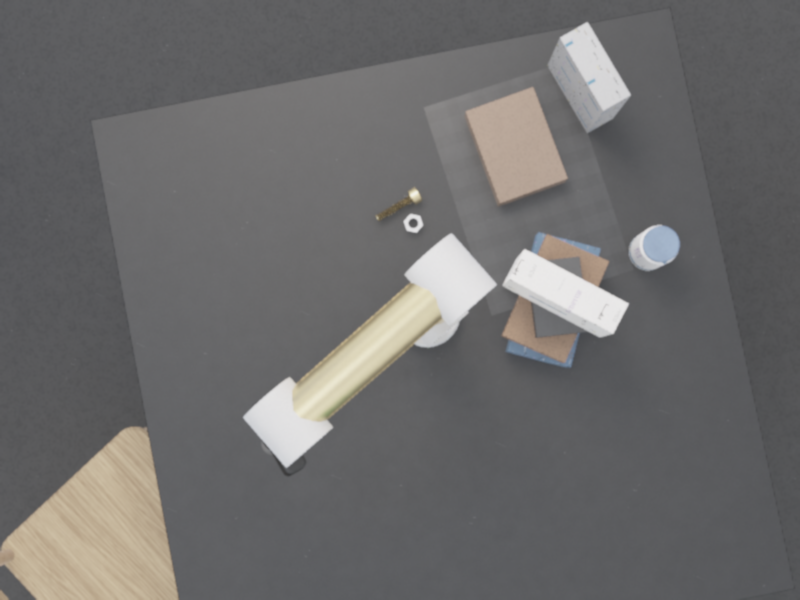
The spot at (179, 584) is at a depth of 2.64 m.
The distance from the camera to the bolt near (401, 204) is 2.67 m.
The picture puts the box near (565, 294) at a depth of 2.38 m.
